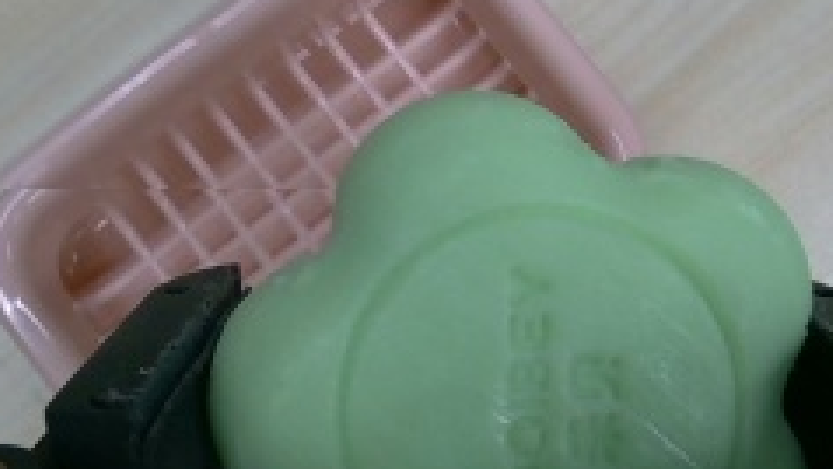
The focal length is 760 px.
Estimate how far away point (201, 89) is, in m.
0.157
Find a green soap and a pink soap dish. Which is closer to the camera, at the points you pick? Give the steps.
Green soap: at (498, 376), depth ≈ 7.0 cm
Pink soap dish: at (180, 183), depth ≈ 16.3 cm
Compare the depths: 7.0 < 16.3
Answer: green soap
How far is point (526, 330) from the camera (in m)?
0.070
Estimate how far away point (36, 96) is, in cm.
17.9
